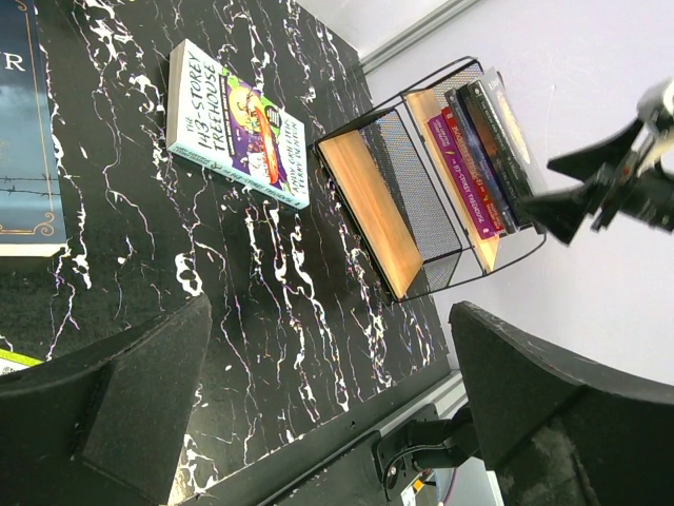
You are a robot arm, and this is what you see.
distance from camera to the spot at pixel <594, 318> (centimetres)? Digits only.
74
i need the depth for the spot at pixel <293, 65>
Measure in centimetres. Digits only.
67
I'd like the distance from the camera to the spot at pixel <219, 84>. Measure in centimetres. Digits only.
47
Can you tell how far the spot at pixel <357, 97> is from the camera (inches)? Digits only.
34
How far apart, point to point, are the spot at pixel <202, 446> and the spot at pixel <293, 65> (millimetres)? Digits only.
579
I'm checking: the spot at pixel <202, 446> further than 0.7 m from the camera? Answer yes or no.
No
